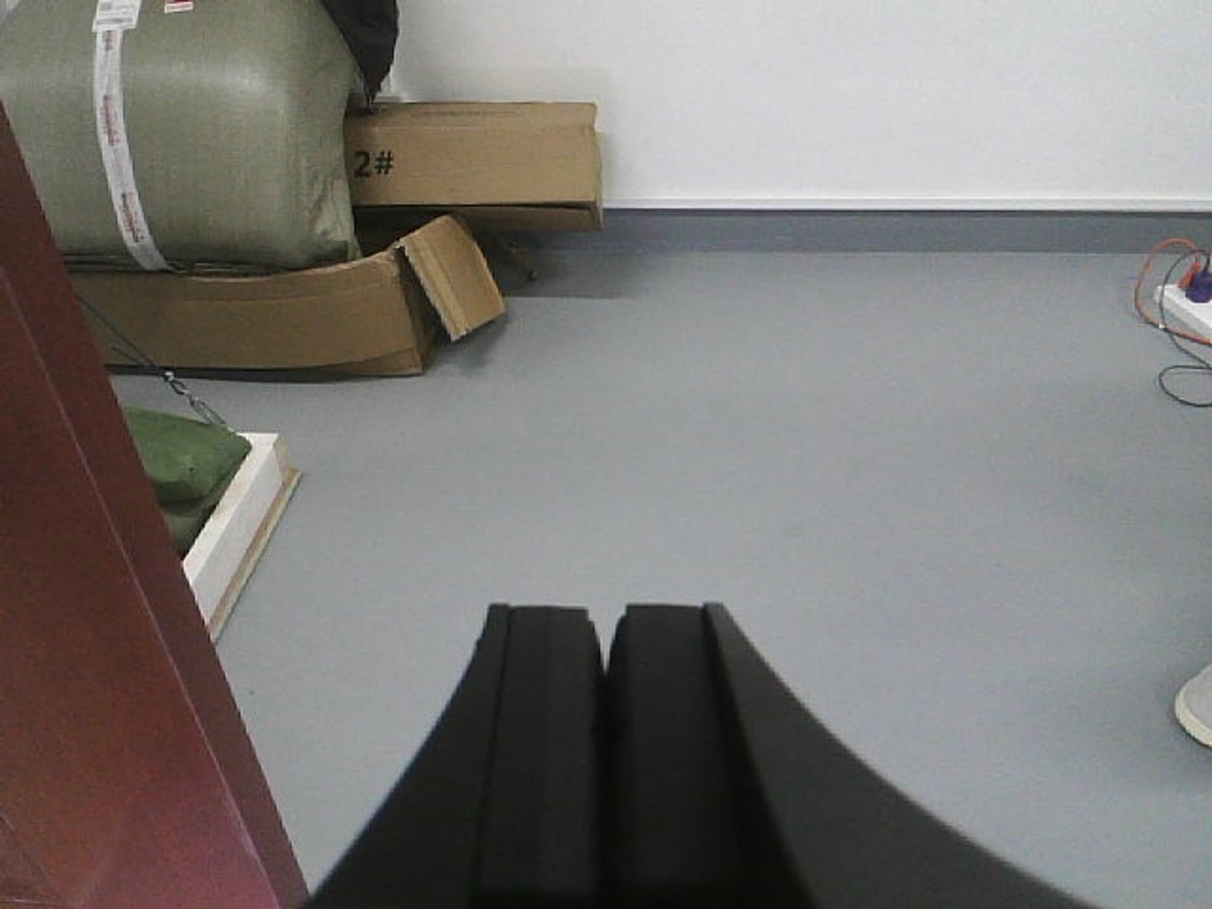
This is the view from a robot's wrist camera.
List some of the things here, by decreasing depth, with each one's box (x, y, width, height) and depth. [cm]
- brown cardboard box: [345, 102, 257, 127], 185.8 cm
- brown cardboard box: [72, 216, 434, 159], 173.6 cm
- large green wrapped package: [0, 0, 362, 271], 157.3 cm
- green fabric bag: [123, 407, 127, 148], 136.4 cm
- dark red panel: [0, 116, 307, 793], 56.9 cm

